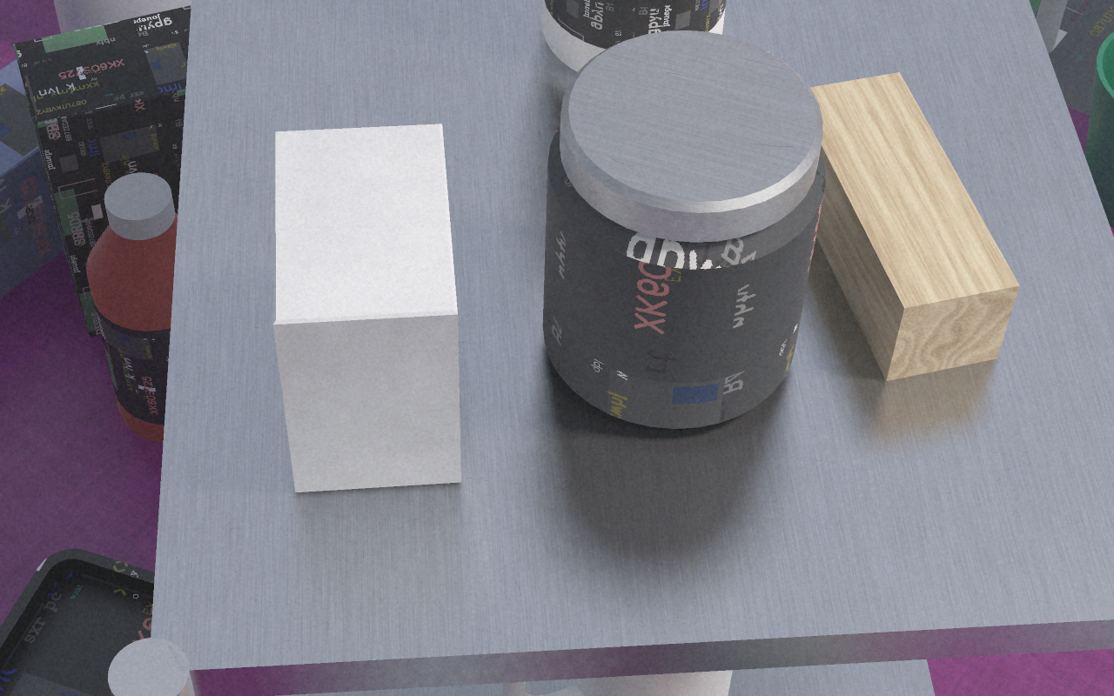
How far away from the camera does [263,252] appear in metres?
0.608

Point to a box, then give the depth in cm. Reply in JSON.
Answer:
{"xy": [365, 307], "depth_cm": 49.5}

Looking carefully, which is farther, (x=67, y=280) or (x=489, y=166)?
(x=67, y=280)

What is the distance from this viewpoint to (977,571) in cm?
53.8

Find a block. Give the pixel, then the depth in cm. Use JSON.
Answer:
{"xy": [907, 234], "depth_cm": 57.4}

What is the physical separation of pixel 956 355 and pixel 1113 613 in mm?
92

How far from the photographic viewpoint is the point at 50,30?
1.164 meters

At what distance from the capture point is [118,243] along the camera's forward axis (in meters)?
0.883

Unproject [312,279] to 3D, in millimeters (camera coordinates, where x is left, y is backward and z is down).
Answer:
(63, -501, -18)

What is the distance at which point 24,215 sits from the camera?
3.306ft

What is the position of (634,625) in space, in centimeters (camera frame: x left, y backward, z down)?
(-2.1, -52.4, 7.5)

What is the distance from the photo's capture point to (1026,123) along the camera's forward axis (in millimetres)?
654

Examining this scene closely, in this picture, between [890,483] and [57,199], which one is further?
[57,199]

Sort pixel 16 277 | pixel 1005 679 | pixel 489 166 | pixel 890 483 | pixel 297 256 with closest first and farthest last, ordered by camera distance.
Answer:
pixel 297 256, pixel 890 483, pixel 489 166, pixel 1005 679, pixel 16 277

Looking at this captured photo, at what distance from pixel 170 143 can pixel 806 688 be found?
0.394 meters

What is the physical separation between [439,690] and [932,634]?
378 millimetres

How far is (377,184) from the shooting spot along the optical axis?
52.4 cm

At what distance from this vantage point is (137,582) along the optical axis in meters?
0.898

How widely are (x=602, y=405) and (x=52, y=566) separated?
42.6 cm
